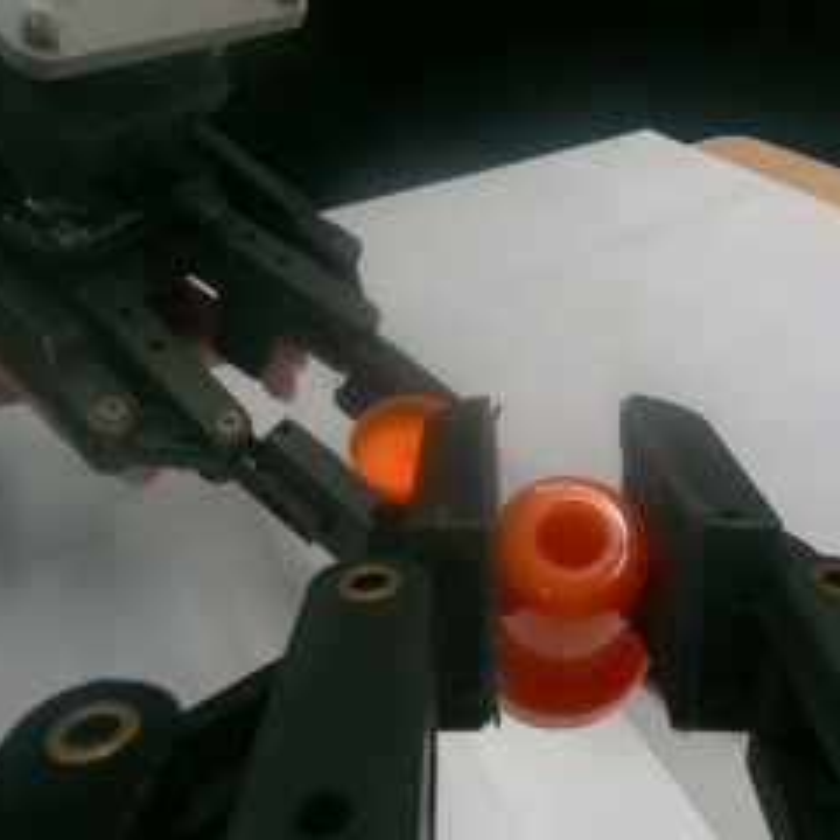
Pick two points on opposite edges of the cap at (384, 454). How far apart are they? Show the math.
Actual size ≈ 2.2 cm
Opposite edges: (372, 489), (404, 397)
Size in pixels = √((404 − 372)² + (489 − 397)²) = 97 px
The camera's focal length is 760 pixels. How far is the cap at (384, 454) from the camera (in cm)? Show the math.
Depth = focal length × actual size ÷ size in pixels = 760 × 2.2 ÷ 97 = 17.2 cm
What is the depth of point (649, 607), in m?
0.09
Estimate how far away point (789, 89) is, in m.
1.14
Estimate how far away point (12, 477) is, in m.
0.31
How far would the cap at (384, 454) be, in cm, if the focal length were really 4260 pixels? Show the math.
Depth = focal length × actual size ÷ size in pixels = 4260 × 2.2 ÷ 97 = 96.6 cm
